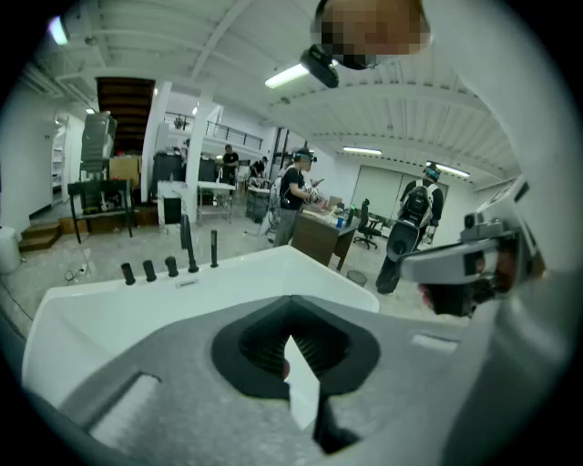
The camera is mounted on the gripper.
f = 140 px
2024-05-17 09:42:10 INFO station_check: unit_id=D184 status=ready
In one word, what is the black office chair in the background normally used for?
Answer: Sitting
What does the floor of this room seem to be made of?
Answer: The floor looks like it is made of concrete.
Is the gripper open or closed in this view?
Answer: It's hard to tell
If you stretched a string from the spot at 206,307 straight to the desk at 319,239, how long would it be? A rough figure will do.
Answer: Around 1.0 metres.
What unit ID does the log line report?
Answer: The log line reports unit ID D184.
